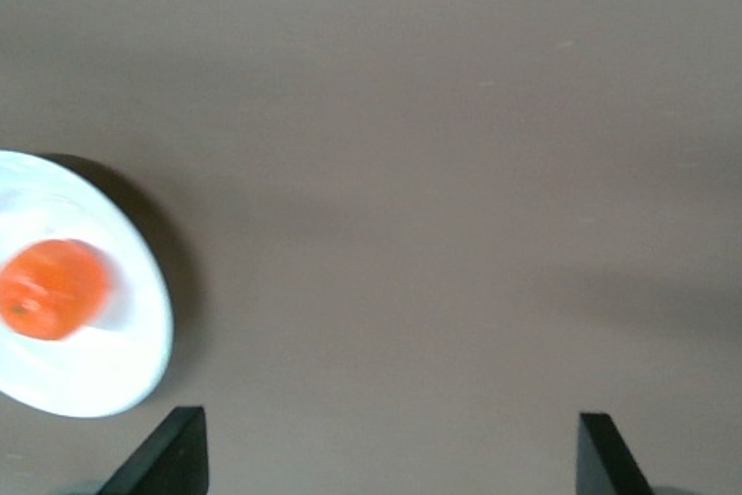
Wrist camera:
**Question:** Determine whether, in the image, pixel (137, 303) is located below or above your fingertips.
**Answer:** In the image, pixel (137, 303) is above the fingertips.

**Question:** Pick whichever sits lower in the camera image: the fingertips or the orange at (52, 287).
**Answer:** In the camera image, the fingertips appear lower than the orange at (52, 287).

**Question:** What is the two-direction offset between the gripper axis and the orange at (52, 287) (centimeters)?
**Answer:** Move the gripper 26.3 centimeters to the left and 3.8 centimeters down.

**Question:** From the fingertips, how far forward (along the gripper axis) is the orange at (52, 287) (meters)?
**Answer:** About 0.283 meters.

